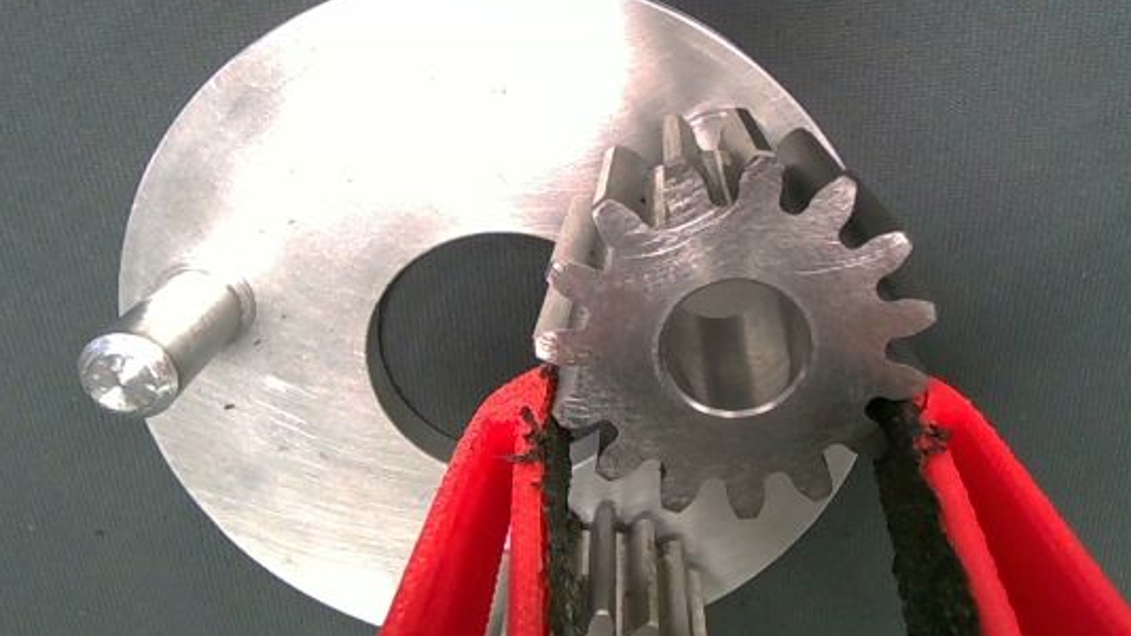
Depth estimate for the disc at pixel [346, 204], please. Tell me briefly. I'd say 13.6 cm.
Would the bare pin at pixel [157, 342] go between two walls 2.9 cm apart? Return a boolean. True
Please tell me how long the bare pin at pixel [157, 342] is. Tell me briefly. Looks like 2.6 cm.
